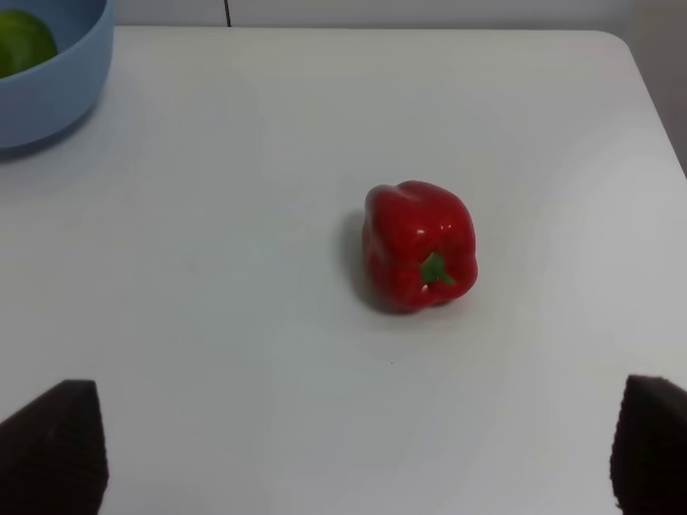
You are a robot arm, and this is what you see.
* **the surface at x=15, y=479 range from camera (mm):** 88
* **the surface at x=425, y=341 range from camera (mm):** 438
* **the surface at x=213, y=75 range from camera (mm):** 624
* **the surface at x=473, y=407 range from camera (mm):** 407
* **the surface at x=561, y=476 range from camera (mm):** 379
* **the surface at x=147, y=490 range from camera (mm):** 378
